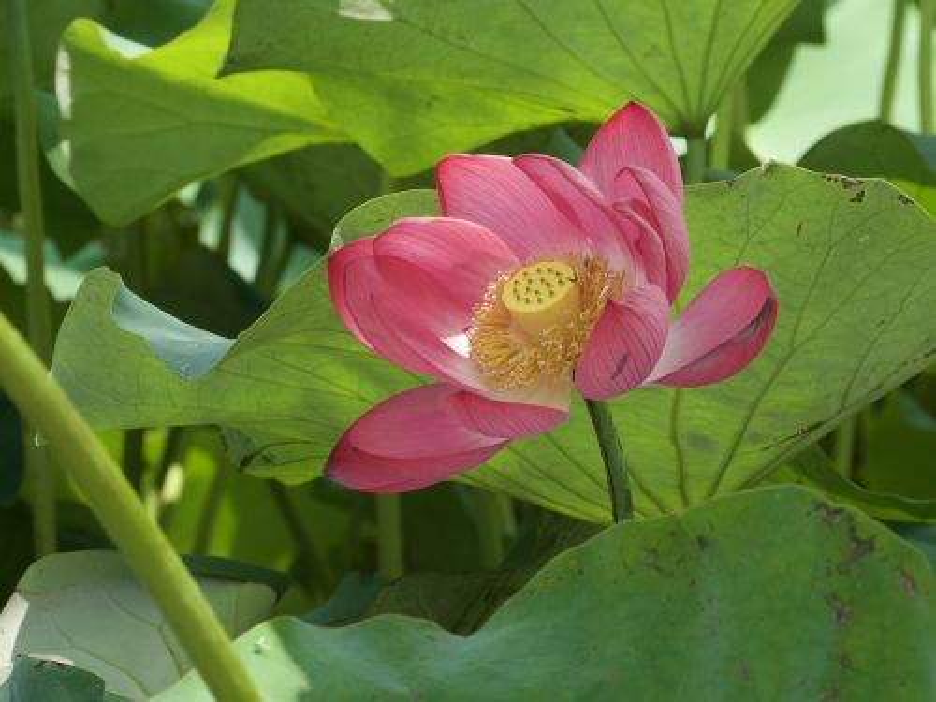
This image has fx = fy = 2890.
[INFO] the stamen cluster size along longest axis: 6.5 centimeters
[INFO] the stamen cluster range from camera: 114.1 centimeters
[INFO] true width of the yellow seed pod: 2.9 centimeters
